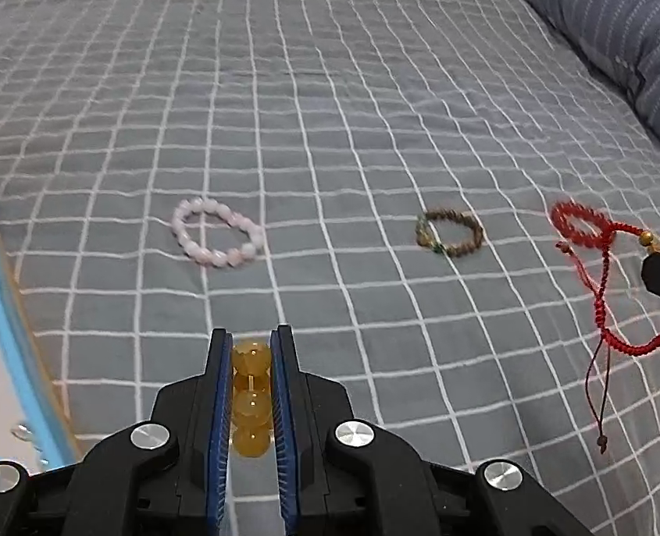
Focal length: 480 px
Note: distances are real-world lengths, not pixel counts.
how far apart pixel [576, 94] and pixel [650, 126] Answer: 15.4 cm.
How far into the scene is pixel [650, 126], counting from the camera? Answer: 68.5 cm.
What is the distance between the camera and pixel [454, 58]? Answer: 71.2 cm.
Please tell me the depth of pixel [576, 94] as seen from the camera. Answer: 72.0 cm.
